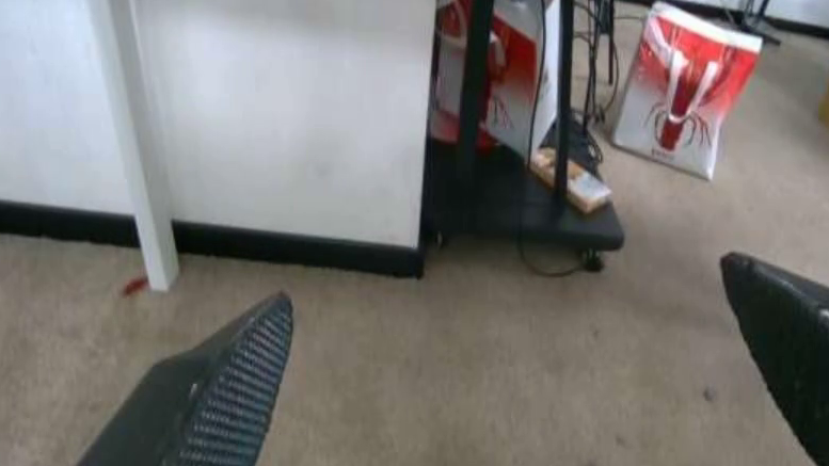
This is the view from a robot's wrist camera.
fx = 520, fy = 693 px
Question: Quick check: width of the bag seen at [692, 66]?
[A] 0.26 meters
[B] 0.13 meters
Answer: A

